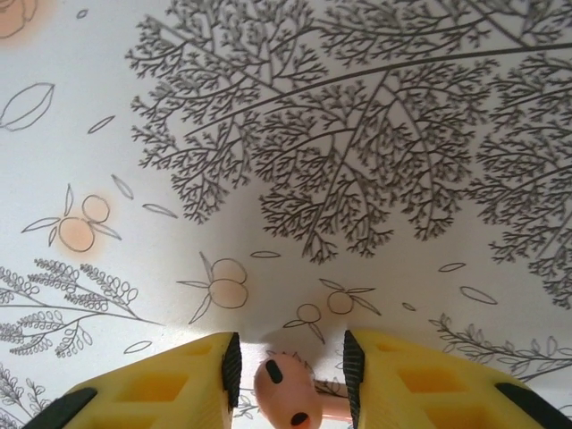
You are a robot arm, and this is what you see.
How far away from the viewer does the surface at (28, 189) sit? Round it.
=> The camera is 4 in from the surface at (28, 189).
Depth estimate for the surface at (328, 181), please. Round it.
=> Its depth is about 3 in.
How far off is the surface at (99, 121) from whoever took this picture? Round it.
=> Approximately 4 in.
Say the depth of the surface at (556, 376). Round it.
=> That's 3 in.
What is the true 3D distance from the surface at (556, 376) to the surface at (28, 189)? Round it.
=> Close to 6 in.
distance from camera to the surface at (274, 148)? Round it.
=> The camera is 3 in from the surface at (274, 148).
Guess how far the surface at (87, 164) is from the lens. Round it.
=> 4 in from the camera.
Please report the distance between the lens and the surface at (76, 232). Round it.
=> Looks like 4 in.
